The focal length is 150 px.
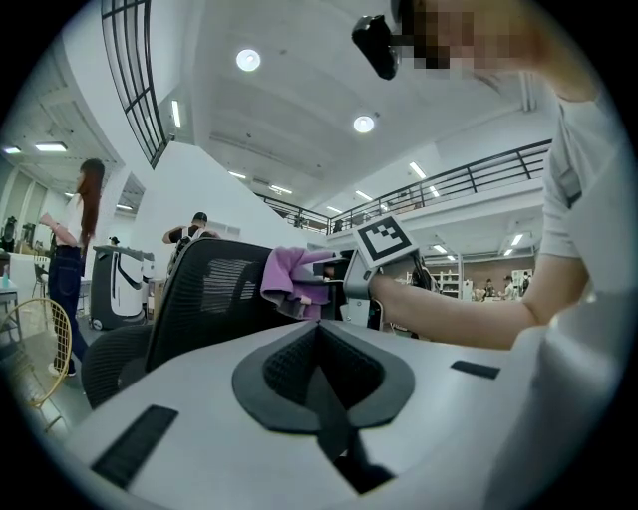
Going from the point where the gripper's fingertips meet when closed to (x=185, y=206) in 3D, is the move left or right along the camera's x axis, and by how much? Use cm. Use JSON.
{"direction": "left", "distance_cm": 254.2}

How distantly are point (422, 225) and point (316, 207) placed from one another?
6.422 metres

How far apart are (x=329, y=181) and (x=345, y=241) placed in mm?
3250

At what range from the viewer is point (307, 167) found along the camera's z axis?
598.3cm

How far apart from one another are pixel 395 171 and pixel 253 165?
608.5cm

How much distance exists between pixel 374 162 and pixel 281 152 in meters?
3.619

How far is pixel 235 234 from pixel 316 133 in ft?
14.405

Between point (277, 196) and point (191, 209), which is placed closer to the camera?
point (191, 209)

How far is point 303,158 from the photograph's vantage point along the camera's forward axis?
5553mm

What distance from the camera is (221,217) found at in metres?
2.626

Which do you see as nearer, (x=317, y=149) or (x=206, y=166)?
(x=206, y=166)

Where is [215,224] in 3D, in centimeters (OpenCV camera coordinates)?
(-194.6, -50.6, 251.2)

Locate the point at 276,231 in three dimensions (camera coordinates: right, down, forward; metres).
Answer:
(-0.944, -0.446, 3.317)

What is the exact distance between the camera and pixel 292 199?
8210 millimetres

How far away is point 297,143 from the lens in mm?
4880

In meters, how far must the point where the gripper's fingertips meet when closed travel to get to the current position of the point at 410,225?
3.778

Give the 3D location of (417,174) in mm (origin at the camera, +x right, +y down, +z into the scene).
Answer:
(3988, -3092, 5042)

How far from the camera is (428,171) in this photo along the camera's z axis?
475.6cm

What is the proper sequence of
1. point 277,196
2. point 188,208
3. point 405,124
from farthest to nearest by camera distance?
point 277,196, point 405,124, point 188,208

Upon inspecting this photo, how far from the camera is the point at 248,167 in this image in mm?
6102

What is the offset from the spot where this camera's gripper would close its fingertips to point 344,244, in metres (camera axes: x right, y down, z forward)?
(0.923, -0.293, 5.194)

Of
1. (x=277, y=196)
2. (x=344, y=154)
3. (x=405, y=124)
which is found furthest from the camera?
(x=277, y=196)

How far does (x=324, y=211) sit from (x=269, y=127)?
5.586 m

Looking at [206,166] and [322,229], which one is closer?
[206,166]

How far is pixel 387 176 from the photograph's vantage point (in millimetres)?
5516

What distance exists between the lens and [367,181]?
602.6 centimetres
